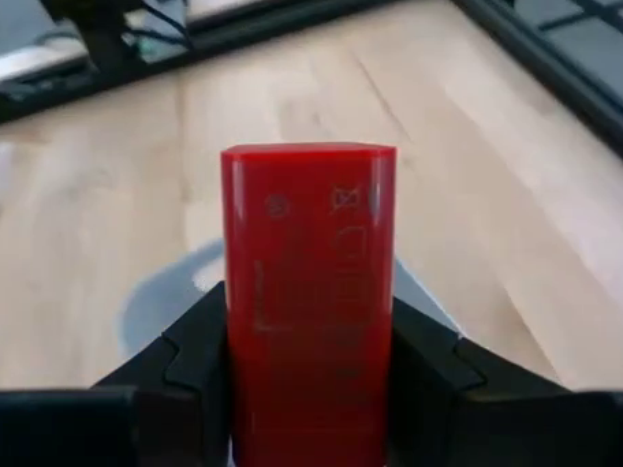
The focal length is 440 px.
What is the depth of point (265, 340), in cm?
7.0
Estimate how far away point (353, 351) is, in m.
0.069
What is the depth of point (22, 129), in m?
0.503
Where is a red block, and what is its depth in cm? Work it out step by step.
Position in the image: (308, 191)
Edges: (228, 305), (390, 305)
Size in pixels = 390 − 228 = 162 px
True size ≈ 2.5 cm
Distance = focal length × true size / size in pixels = 440 × 2.5 / 162 = 6.8 cm
